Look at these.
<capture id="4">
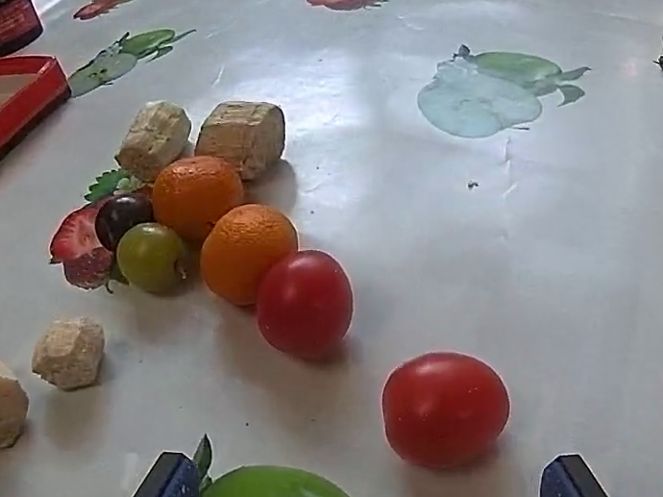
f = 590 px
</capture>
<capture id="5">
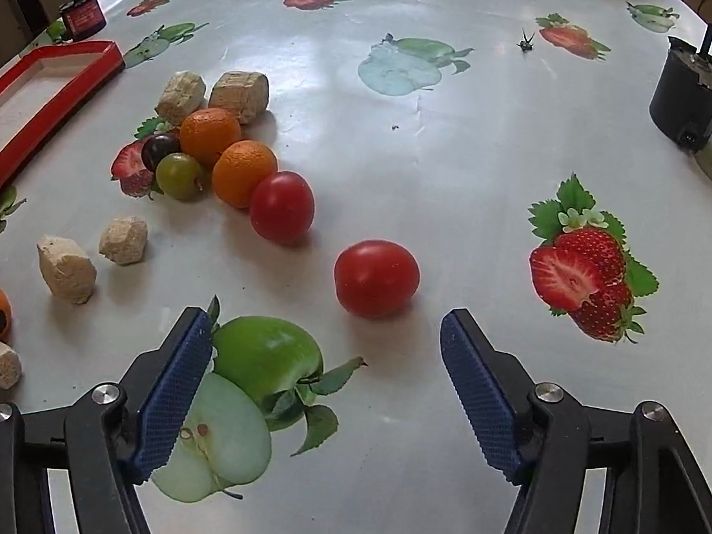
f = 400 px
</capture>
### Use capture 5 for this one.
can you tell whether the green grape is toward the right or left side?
left

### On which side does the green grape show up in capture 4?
left

